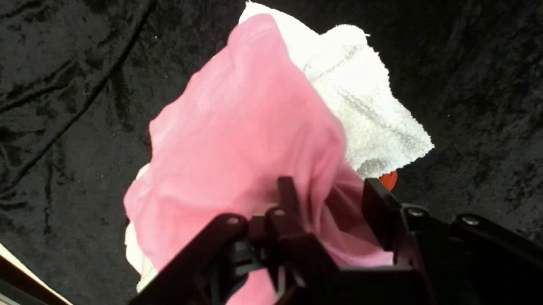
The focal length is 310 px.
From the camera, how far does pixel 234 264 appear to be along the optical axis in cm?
11.4

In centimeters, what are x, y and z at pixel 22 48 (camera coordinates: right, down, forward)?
(-24.3, -10.4, 30.3)

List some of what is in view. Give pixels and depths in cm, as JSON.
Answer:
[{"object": "white cloth", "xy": [364, 110], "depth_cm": 18.3}]

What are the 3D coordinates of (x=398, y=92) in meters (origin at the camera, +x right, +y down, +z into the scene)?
(0.135, -0.067, 0.332)

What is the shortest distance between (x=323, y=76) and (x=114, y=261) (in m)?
0.30

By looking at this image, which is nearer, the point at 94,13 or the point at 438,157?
the point at 94,13

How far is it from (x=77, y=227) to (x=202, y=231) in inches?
11.28

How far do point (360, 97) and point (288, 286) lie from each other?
0.398 ft

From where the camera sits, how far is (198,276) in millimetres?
89

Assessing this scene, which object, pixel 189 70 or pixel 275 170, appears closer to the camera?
pixel 275 170

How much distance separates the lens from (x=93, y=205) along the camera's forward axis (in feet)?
1.07

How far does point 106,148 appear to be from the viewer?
0.32m

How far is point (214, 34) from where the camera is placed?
1.028 feet

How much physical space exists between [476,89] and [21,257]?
20.22 inches

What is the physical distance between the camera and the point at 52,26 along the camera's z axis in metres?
0.30

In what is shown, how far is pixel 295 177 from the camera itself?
0.524 ft

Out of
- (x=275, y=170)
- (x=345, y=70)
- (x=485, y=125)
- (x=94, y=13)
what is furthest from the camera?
(x=485, y=125)

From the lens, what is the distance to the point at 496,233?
0.365 feet
